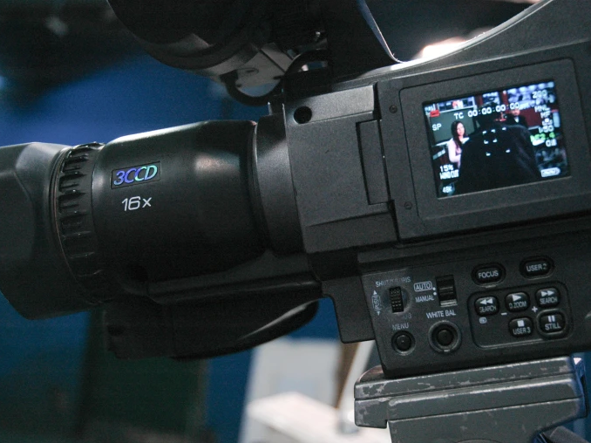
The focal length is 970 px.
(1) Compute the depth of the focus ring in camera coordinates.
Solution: 40.3 cm from the camera.
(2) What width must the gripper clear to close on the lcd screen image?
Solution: I'd say 4.8 cm.
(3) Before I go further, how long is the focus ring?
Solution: I'd say 6.4 cm.
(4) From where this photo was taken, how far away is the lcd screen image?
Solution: It's about 35.1 cm away.
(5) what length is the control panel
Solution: Around 7.3 cm, longest side.
